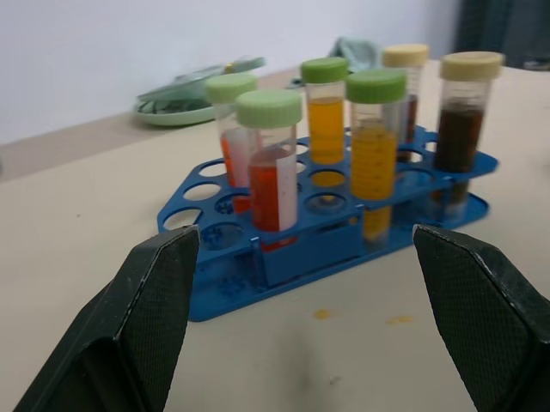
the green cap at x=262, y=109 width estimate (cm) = 3.2
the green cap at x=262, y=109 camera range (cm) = 16.0
